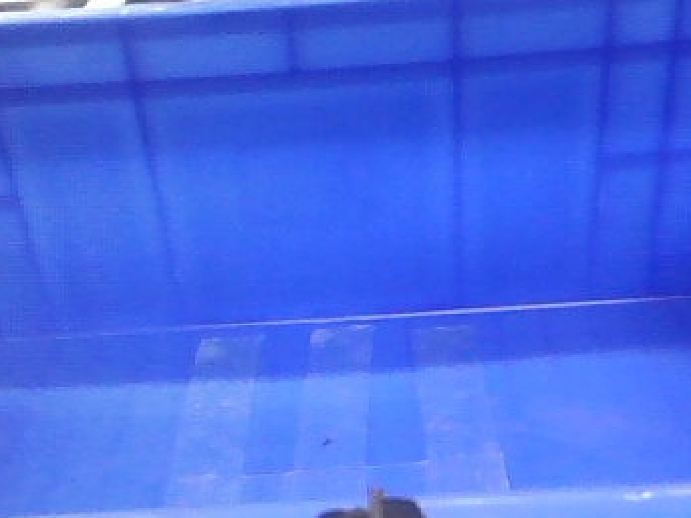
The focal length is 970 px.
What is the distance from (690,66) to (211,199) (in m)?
0.210

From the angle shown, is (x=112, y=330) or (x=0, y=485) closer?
(x=0, y=485)

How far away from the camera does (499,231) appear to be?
44.1 centimetres

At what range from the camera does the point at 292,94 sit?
16.26 inches

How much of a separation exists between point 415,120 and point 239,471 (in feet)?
0.538

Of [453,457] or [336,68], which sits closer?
[453,457]

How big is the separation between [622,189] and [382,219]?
10.7cm

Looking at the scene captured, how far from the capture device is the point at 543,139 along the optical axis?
42.1 cm

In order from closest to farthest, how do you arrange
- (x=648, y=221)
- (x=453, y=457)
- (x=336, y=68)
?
(x=453, y=457) → (x=336, y=68) → (x=648, y=221)

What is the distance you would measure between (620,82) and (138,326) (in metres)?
0.245

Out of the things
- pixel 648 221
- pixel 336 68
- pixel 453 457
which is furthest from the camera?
pixel 648 221

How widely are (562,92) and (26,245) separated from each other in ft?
0.812

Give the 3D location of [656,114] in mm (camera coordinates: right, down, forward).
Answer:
(131, -61, 414)

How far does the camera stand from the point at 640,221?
0.437 m

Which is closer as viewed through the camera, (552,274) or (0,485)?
(0,485)

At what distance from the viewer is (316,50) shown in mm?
404

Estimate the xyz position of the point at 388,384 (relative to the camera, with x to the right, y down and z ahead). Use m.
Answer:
(0.019, 0.054, 0.420)

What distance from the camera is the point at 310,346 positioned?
1.471 feet

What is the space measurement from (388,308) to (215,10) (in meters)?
0.156

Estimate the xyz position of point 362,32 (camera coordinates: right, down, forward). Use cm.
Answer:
(0.7, -9.1, 40.0)

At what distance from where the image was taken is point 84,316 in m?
0.465

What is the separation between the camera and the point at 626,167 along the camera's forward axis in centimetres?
42.6

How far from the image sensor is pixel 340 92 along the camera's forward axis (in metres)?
0.412
